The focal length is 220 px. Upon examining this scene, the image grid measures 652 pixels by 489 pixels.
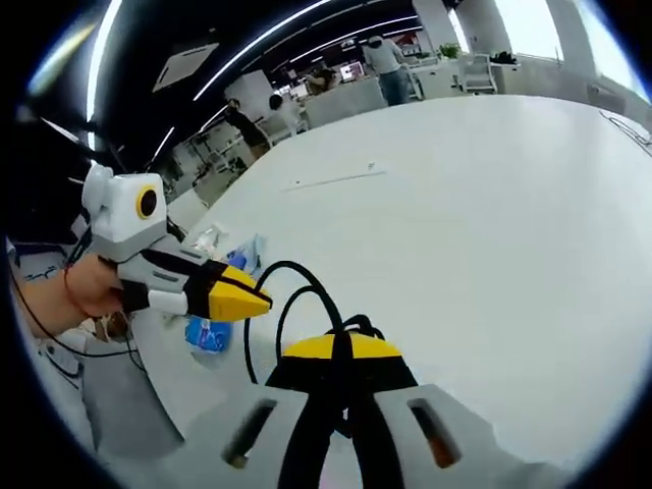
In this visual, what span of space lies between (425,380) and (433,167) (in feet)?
1.104

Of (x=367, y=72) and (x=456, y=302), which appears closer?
(x=456, y=302)

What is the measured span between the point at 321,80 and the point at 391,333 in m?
2.654

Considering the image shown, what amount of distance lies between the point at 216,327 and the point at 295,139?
97.8 centimetres

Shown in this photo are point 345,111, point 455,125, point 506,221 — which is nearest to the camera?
point 506,221

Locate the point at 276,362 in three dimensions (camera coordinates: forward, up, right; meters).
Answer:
(0.207, -0.140, -0.068)

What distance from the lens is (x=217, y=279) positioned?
0.499ft

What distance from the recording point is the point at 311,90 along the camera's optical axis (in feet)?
6.980

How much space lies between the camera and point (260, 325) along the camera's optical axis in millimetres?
255

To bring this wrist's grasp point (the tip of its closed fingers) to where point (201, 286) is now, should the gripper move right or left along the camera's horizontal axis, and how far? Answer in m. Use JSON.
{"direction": "left", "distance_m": 0.110}

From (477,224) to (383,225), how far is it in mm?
129

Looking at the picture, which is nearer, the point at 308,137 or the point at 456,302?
the point at 456,302

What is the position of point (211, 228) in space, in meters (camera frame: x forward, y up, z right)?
(0.475, 0.024, -0.315)

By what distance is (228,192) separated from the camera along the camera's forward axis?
2.708ft

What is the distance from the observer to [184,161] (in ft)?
14.532

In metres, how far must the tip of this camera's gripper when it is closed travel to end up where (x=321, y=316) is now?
0.112

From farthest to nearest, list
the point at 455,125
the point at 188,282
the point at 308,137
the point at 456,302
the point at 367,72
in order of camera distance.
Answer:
the point at 367,72, the point at 308,137, the point at 455,125, the point at 456,302, the point at 188,282

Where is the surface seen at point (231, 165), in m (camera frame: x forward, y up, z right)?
(4.283, 1.656, -2.388)

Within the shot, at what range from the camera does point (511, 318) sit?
13.7 centimetres

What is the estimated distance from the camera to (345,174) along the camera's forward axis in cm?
45.6

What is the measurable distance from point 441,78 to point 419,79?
317mm

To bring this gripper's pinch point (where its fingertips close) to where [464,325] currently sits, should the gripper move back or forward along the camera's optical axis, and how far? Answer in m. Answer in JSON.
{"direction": "forward", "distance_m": 0.031}

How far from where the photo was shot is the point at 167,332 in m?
0.326

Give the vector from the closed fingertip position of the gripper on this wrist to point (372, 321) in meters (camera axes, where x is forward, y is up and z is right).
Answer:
(0.075, -0.028, 0.024)

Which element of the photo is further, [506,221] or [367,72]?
[367,72]

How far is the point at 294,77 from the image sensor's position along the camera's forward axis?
2.732m

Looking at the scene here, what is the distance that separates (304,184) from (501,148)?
45.8cm
